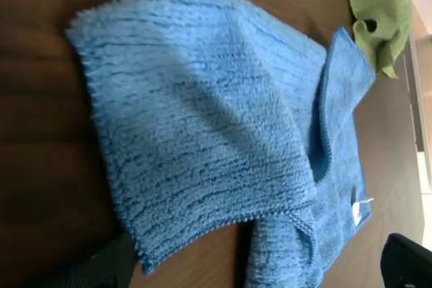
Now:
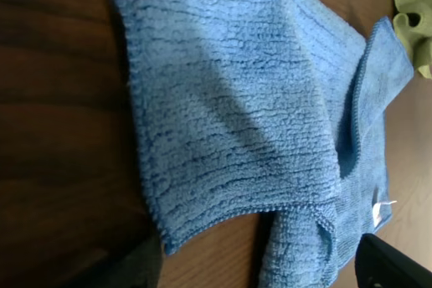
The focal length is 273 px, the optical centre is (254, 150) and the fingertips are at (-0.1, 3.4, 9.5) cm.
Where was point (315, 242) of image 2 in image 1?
[295, 247]
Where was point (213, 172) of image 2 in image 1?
[188, 188]
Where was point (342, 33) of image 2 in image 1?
[301, 45]
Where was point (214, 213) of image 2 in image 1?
[193, 228]
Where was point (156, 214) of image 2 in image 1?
[132, 236]
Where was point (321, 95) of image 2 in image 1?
[287, 106]
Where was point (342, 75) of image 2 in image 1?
[306, 85]
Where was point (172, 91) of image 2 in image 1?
[137, 118]
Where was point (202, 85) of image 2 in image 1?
[168, 109]
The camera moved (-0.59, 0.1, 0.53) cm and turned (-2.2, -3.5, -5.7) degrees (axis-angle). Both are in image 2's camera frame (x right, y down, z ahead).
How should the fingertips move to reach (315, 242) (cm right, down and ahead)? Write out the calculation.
Same point in image 1: (295, 247)
Lens distortion: small
With the camera's turn undone = (295, 247) rotated by (2.2, 3.5, 5.7) degrees = (302, 241)
Shift in x = 302 − 315 = -13 px
Pixels from centre = 302 − 254 = 48 px
Depth = (focal length × move right − pixels from centre × move ahead) / shift = (273 × (-0.59) − 48 × 0.53) / (-13) = (-161.07 − 25.44) / (-13) = -186.51 / (-13) = 14.3 cm
Right of the camera = (x − centre x) × depth / focal length = (315 − 254) × 14.3 / 273 = 3.2 cm
Down from the camera = (y − centre y) × depth / focal length = (242 − 150) × 14.3 / 273 = 4.8 cm
From the fingertips = (right, down, depth) − fingertips = (3.2, 4.8, 14.3) − (-0.1, 3.4, 9.5) = (3.3, 1.4, 4.8) cm
Would the fingertips close on that exact spot? no
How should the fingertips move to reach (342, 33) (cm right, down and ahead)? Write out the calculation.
Same point in image 1: (301, 45)
Lens distortion: small
With the camera's turn undone = (301, 45) rotated by (2.2, 3.5, 5.7) degrees = (330, 37)
Shift in x = 330 − 342 = -12 px
Pixels from centre = 330 − 254 = 76 px
Depth = (focal length × move right − pixels from centre × move ahead) / shift = (273 × (-0.59) − 76 × 0.53) / (-12) = (-161.07 − 40.28) / (-12) = -201.35 / (-12) = 16.8 cm
Right of the camera = (x − centre x) × depth / focal length = (342 − 254) × 16.8 / 273 = 5.4 cm
Down from the camera = (y − centre y) × depth / focal length = (33 − 150) × 16.8 / 273 = -7.2 cm
From the fingertips = (right, down, depth) − fingertips = (5.4, -7.2, 16.8) − (-0.1, 3.4, 9.5) = (5.5, -10.6, 7.3) cm
Would the fingertips close on that exact spot? no
